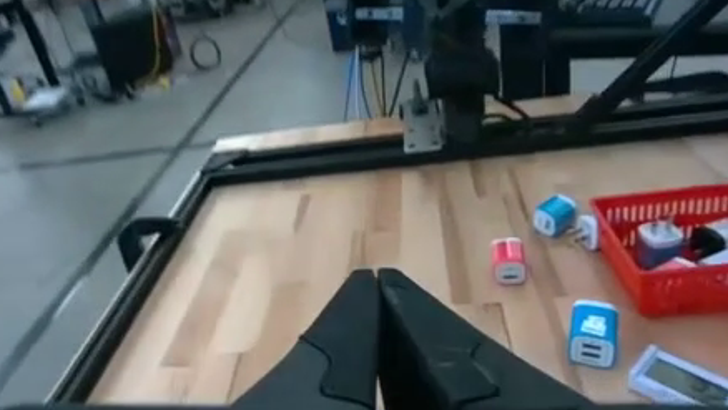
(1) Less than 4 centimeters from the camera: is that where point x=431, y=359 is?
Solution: no
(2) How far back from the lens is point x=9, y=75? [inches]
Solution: Looks like 162.5 inches.
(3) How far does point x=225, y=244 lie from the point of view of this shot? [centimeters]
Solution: About 63.2 centimeters from the camera.
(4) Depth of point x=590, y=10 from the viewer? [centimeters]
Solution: Approximately 90.2 centimeters.
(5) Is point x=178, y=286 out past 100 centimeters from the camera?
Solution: no
